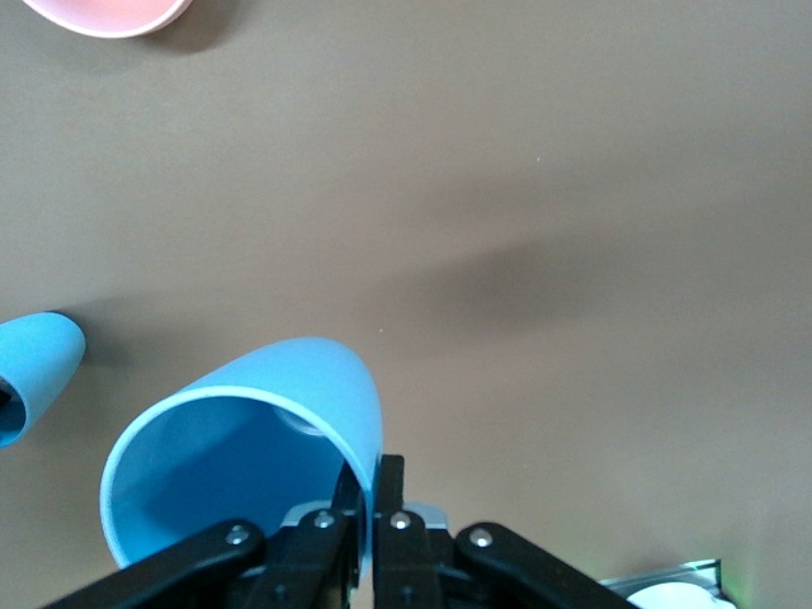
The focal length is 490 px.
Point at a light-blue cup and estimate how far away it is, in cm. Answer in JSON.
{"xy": [251, 443], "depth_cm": 21.2}
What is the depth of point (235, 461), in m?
0.199
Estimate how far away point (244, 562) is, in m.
0.105
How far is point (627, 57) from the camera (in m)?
0.386
